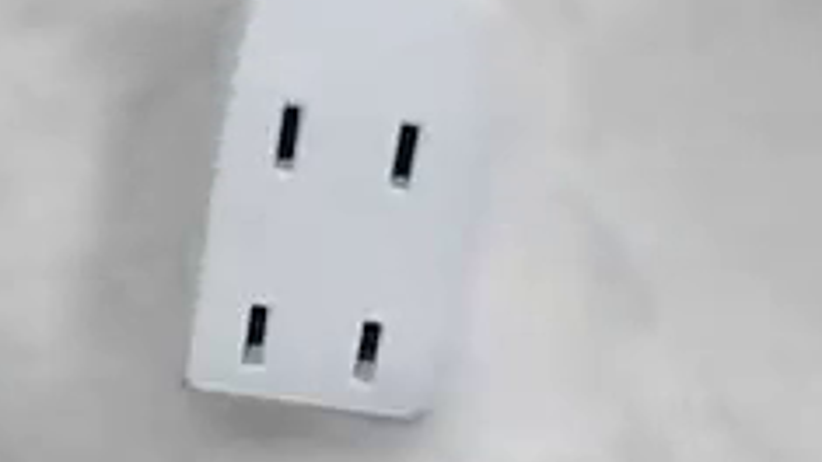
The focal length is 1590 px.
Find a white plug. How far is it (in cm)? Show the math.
Position in the image: (358, 124)
Edges: (225, 124), (488, 162)
Span in pixels = √((488 - 225)² + (162 - 124)²) = 266 px
True span ≈ 2.7 cm
Distance from the camera = focal length · true span / span in pixels = 1590 · 2.7 / 266 = 16.1 cm
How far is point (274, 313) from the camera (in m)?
0.169
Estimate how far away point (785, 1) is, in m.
0.163
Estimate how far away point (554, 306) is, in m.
0.176
